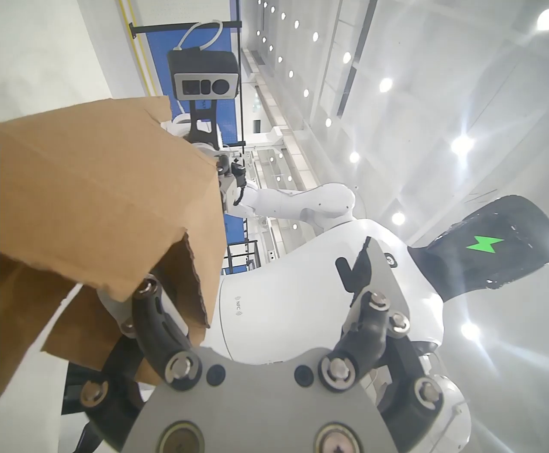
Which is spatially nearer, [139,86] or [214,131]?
[214,131]

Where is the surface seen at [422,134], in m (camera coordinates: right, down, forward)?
(2.742, -1.701, 3.840)

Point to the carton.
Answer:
[98,180]

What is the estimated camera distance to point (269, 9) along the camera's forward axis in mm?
5836

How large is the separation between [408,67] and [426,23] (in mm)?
677

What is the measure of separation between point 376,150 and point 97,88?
5266mm

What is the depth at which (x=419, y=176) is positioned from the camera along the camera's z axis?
407.5 centimetres

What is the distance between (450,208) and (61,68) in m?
4.898

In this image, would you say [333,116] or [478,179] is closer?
[478,179]

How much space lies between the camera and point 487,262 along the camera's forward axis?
39.5 centimetres

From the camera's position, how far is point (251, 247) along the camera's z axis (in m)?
3.843

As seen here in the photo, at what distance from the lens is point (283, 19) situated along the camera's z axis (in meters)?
5.720

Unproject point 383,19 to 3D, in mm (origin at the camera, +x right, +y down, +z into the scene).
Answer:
(2071, -3909, 3723)

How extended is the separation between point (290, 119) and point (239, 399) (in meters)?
7.587

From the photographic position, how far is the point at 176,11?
6.380ft

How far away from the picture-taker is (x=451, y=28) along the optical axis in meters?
2.944

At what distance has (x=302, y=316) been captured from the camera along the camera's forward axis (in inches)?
15.41

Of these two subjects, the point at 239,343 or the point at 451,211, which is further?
the point at 451,211
